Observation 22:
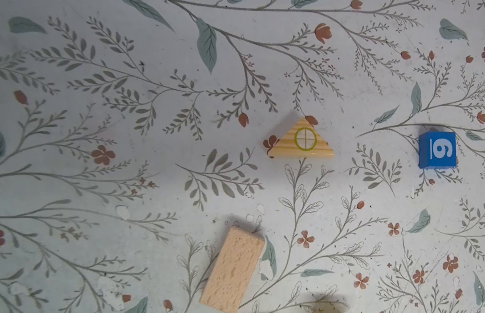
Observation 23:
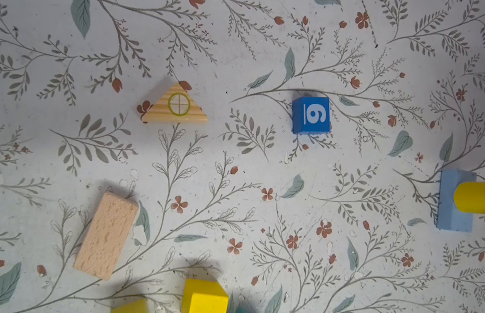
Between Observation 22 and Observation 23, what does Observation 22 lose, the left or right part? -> right
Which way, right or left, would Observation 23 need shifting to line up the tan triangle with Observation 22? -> right
